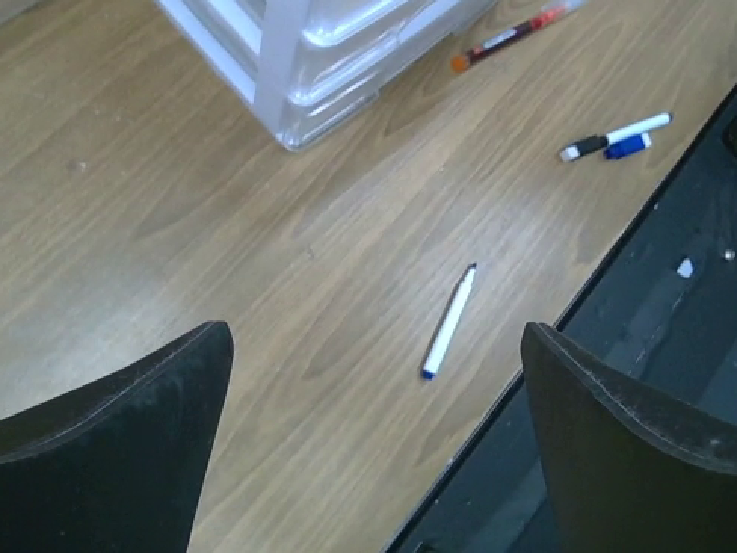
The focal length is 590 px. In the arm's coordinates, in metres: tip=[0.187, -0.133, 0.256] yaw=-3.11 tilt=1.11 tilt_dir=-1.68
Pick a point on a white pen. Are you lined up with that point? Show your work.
White pen: at (431, 367)
Going straight down, the gripper lands at: (288, 368)
Gap right in the image ≈ 0.093 m
Gap up in the image ≈ 0.001 m
Image right, in the arm's axes = (cos(yaw), sin(yaw)) = (cos(-3.11), sin(-3.11)) = (-1.000, -0.032)
Image up, in the arm's axes = (-sin(yaw), cos(yaw)) = (0.032, -1.000)
Move = gap right * image right + gap up * image up = 0.093 * (-1.000, -0.032) + 0.001 * (0.032, -1.000) = (-0.093, -0.004) m
New position = tip + move = (0.187, -0.133) + (-0.093, -0.004) = (0.094, -0.137) m
Distance to move = sqrt((-0.093)^2 + (-0.004)^2) = 0.093 m
Lined up (within 0.02 m)? 0.093 >= 0.02, so no
